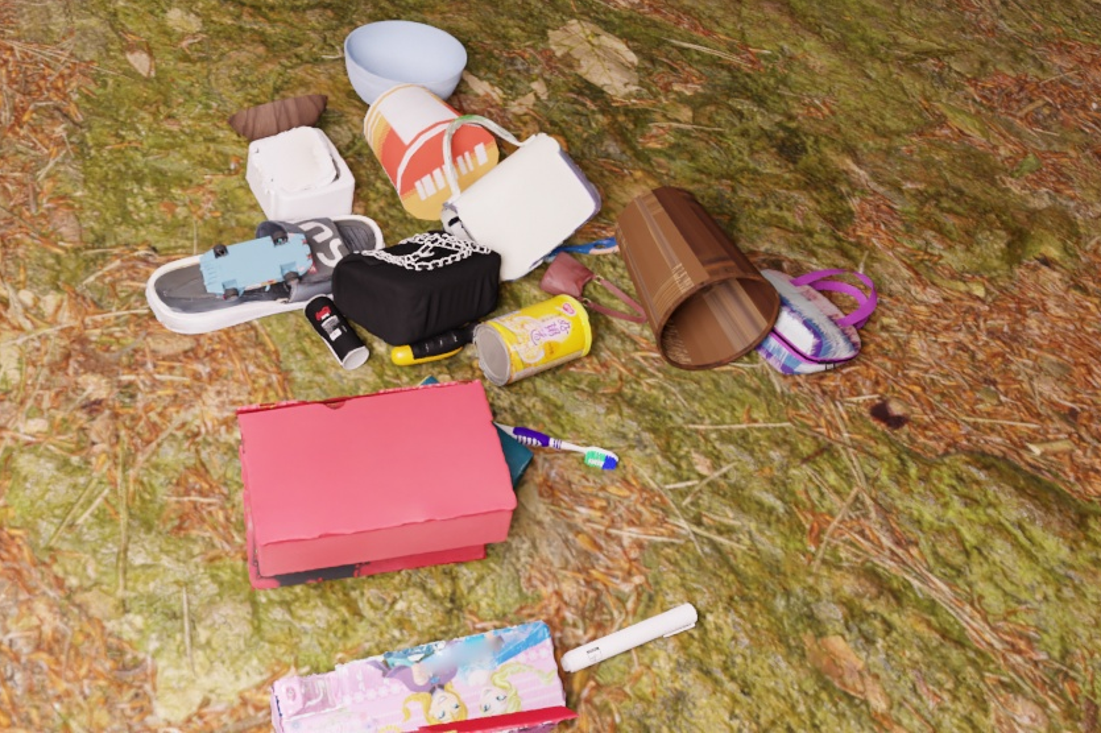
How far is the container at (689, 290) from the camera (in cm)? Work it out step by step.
Endpoints: (624, 207), (747, 353)
Real size ≈ 20.3 cm
Size in pixels = √((747 − 624)² + (353 − 207)²) = 191 px
Focal length ≈ 1210 px
Distance from the camera = focal length × real size ÷ size in pixels = 1210 × 20.3 ÷ 191 = 128.6 cm
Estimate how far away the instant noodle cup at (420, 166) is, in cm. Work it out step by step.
Endpoints: (383, 92), (470, 185)
Real size ≈ 14.4 cm
Size in pixels = √((470 − 383)² + (185 − 92)²) = 127 px
Distance from the camera = focal length × real size ÷ size in pixels = 1210 × 14.4 ÷ 127 = 137.2 cm
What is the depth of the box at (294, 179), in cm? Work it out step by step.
Endpoints: (245, 178), (354, 179)
Real size ≈ 12.0 cm
Size in pixels = √((354 − 245)² + (179 − 178)²) = 109 px
Distance from the camera = focal length × real size ÷ size in pixels = 1210 × 12.0 ÷ 109 = 133.2 cm
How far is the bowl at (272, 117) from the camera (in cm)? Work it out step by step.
Endpoints: (229, 125), (327, 101)
Real size ≈ 11.6 cm
Size in pixels = √((327 − 229)² + (125 − 101)²) = 101 px
Distance from the camera = focal length × real size ÷ size in pixels = 1210 × 11.6 ÷ 101 = 139.0 cm
